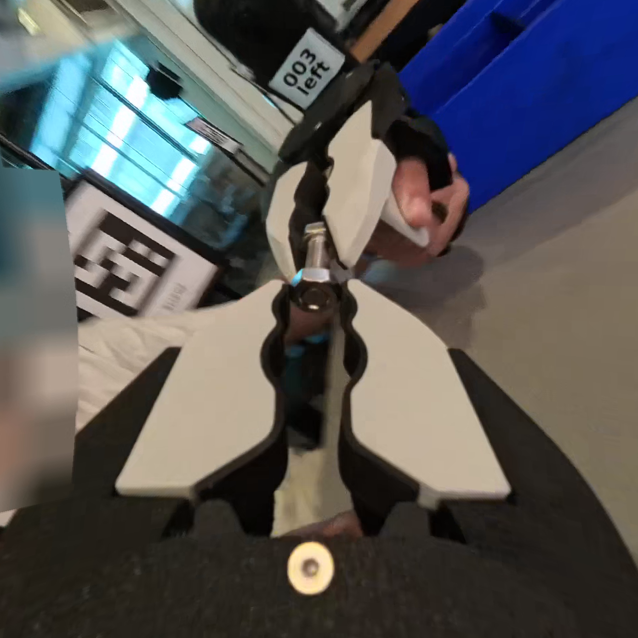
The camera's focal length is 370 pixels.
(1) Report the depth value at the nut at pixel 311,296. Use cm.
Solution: 13.4 centimetres.
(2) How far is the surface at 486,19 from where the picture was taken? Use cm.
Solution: 40.3 centimetres.
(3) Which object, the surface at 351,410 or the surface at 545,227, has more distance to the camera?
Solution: The surface at 545,227.
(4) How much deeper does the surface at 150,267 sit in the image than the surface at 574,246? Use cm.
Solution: 44.3 centimetres.
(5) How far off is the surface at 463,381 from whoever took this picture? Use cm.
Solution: 8.5 centimetres.
